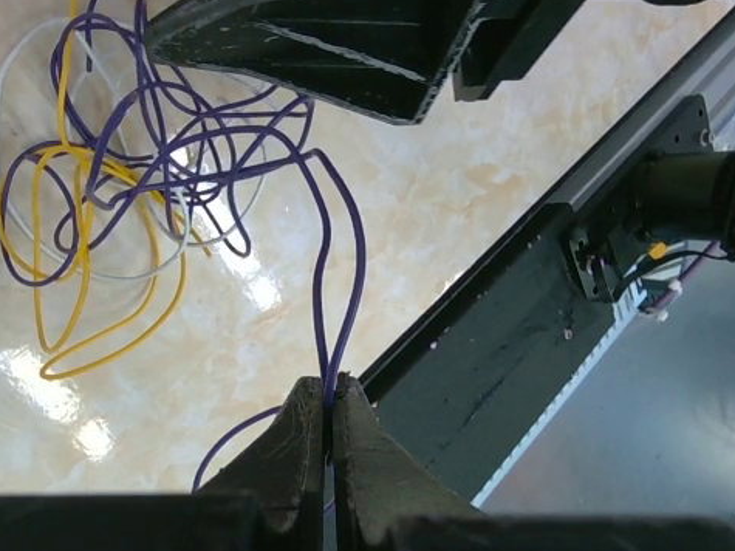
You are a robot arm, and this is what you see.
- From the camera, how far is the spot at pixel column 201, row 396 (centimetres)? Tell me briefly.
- 27.6 cm.
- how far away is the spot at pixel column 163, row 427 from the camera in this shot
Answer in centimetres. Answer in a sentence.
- It's 26.5 cm away.
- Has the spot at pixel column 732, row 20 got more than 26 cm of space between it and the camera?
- yes
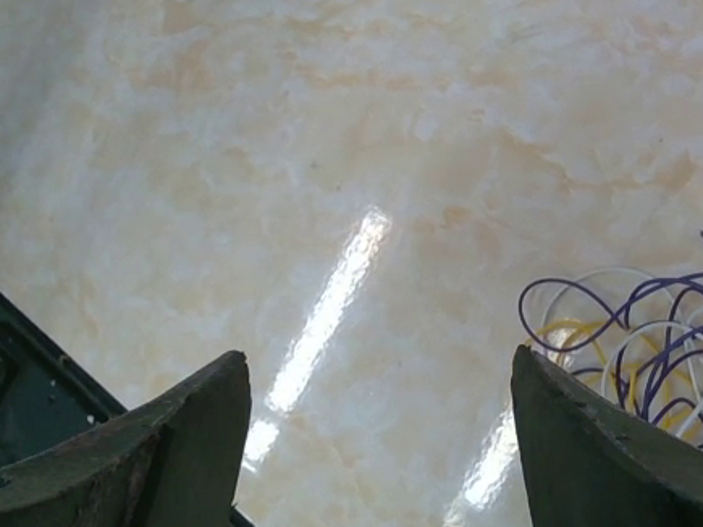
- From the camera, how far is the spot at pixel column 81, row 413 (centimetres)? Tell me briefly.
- 43.4 cm.
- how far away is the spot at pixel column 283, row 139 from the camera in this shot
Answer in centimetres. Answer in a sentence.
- It's 40.1 cm away.
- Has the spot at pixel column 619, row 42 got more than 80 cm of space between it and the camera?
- no
